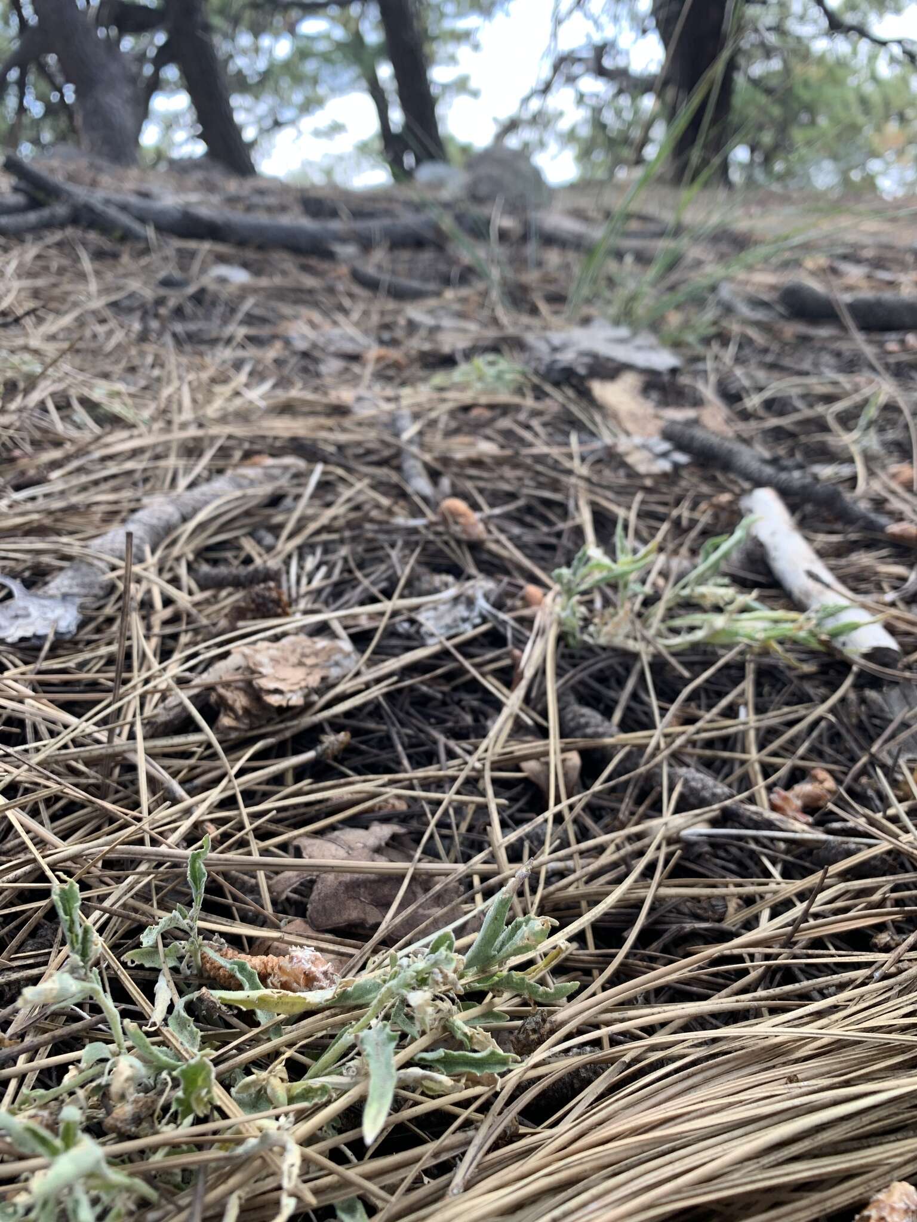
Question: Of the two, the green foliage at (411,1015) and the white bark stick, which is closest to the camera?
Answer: the green foliage

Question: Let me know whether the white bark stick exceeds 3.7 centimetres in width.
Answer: no

